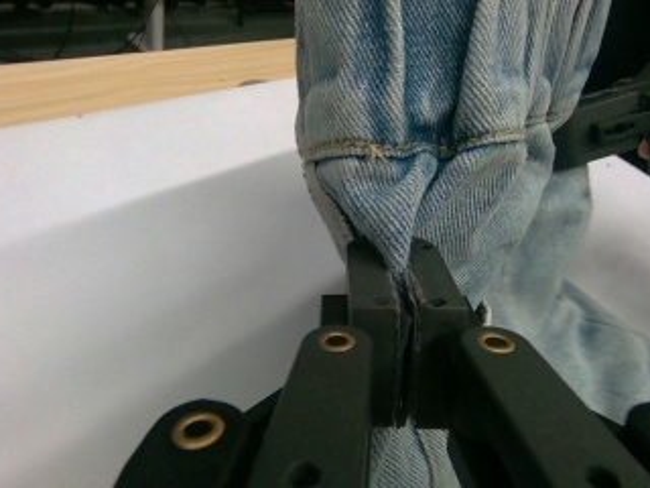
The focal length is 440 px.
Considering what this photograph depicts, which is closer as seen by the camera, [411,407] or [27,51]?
[411,407]

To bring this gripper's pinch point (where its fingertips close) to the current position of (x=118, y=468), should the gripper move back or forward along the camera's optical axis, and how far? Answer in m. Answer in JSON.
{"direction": "forward", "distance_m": 0.025}

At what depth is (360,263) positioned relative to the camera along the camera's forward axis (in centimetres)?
9.5

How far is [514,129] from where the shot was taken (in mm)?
95

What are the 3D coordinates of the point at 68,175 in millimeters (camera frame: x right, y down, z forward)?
(-121, -32, 214)

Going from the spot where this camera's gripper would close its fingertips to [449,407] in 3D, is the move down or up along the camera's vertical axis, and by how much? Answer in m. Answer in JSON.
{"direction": "down", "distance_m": 0.023}

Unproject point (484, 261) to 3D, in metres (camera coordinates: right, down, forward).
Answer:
(0.047, 0.005, 0.127)

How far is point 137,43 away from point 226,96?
162.6 centimetres

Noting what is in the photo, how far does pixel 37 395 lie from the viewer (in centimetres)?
14.5

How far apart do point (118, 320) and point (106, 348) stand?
0.012 m

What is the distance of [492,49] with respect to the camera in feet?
0.295

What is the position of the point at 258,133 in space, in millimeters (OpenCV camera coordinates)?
(-41, -70, 280)

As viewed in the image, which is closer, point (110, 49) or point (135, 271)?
point (135, 271)

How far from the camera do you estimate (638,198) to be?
362mm

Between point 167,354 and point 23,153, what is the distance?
0.131 m

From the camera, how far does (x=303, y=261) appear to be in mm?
215

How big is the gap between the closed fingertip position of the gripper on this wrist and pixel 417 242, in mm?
10

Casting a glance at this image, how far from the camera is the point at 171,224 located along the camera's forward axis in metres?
0.209

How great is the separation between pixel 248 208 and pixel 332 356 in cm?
17.1

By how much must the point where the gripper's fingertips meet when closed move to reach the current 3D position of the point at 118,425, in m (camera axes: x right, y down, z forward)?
(-0.083, 0.052, 0.033)

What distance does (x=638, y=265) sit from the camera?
0.291 meters

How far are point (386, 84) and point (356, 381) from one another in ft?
0.194

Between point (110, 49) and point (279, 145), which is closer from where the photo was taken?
point (279, 145)

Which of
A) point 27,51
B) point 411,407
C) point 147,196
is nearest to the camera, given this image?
point 411,407

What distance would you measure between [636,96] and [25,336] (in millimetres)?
249

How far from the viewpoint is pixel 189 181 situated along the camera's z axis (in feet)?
0.763

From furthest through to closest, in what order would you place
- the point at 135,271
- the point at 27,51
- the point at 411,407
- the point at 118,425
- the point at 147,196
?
the point at 27,51
the point at 147,196
the point at 135,271
the point at 118,425
the point at 411,407
